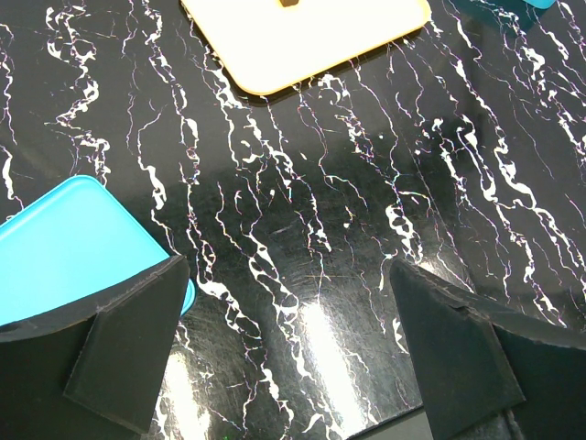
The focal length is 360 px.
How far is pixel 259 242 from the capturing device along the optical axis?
0.382 metres

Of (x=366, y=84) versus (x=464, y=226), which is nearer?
(x=464, y=226)

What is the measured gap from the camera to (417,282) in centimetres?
12.3

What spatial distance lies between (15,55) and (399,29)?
1.595 ft

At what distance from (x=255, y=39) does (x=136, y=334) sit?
44.5cm

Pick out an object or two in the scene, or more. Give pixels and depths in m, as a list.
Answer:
- teal lid [73,243]: 0.355 m

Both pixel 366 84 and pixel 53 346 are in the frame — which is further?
pixel 366 84

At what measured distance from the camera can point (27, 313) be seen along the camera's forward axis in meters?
0.330

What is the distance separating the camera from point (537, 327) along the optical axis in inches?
3.07

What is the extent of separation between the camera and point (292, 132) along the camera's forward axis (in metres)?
0.427

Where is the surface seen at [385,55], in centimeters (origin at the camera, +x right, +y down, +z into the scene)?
(12.3, -22.7, 48.1)

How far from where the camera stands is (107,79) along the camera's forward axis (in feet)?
1.375

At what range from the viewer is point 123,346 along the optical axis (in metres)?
0.095

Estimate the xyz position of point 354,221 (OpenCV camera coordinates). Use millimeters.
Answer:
(68, -2, 402)

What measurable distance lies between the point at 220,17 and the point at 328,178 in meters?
0.260

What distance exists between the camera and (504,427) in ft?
0.247

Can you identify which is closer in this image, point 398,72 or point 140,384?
point 140,384

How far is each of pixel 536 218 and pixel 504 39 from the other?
0.907 ft
